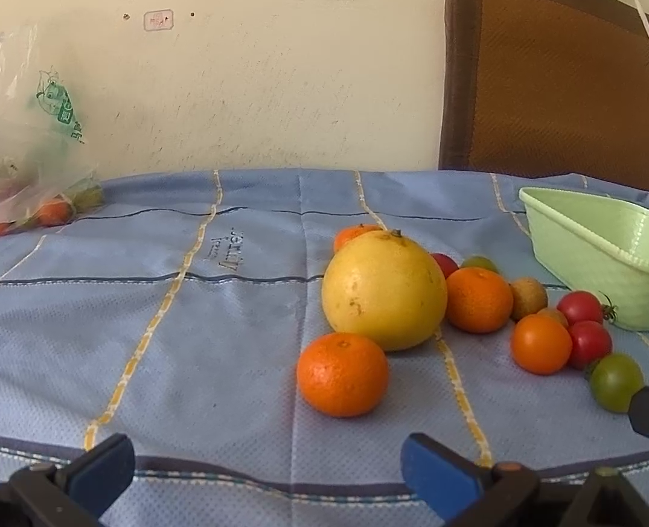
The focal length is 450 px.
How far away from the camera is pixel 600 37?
44.0 centimetres

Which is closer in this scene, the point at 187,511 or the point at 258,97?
the point at 187,511

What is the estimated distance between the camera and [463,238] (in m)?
0.379

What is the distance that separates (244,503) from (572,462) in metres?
0.136

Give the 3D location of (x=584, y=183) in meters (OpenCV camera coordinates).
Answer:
(0.343, -0.117, 0.518)

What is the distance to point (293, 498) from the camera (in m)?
0.142

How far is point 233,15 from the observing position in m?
0.447

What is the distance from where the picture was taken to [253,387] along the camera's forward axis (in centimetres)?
19.5

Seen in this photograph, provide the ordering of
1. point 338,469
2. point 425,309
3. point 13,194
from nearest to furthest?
point 338,469 → point 425,309 → point 13,194

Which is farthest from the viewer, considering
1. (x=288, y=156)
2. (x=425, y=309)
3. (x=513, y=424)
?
(x=288, y=156)

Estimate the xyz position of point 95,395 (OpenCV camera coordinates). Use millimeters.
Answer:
(-106, 59, 182)

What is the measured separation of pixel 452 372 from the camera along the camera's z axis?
0.210 m

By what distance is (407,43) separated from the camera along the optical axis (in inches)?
18.55

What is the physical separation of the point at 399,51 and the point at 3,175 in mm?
453

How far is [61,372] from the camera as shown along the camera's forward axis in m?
0.195

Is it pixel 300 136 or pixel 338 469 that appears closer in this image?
pixel 338 469

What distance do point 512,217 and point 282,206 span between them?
9.63 inches

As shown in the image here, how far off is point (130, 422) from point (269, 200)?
13.70 inches

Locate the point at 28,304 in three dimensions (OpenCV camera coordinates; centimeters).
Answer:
(-19.5, 2.1, 25.1)

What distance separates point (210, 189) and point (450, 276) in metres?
0.328

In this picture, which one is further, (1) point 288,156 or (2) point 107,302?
(1) point 288,156

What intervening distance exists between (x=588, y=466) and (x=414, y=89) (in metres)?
0.445

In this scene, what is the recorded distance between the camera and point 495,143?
0.507m
